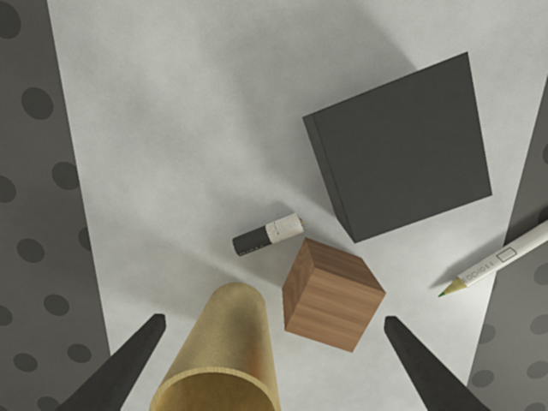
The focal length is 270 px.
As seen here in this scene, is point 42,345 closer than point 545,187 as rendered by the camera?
No

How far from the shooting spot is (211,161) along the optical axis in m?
0.19

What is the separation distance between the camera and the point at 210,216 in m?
0.20

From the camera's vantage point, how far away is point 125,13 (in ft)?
0.54

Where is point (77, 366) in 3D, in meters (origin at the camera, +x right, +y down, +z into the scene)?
(-0.169, 0.138, 0.236)

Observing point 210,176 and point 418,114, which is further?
point 210,176

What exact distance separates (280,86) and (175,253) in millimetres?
141

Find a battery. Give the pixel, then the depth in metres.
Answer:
(268, 235), 0.189 metres

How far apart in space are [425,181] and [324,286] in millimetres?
81

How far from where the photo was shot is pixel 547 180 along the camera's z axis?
7.70 inches

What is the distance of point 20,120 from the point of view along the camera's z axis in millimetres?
181

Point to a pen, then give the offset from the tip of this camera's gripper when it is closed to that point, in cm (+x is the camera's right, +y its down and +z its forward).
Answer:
[499,259], offset (16.5, -1.4, 7.6)

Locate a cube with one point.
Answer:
[330, 295]

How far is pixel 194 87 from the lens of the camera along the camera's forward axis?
17.6 cm

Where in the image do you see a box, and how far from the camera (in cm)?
(402, 150), 14.2 cm

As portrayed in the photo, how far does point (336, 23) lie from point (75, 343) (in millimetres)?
310

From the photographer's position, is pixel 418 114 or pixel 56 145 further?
pixel 56 145

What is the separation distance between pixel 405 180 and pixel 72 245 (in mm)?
232

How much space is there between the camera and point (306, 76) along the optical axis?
0.17 meters

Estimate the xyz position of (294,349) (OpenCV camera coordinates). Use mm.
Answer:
(17, 122, 233)

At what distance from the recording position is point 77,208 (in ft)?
0.65

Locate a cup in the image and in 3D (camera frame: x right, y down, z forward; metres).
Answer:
(225, 349), at (-0.024, 0.073, 0.139)
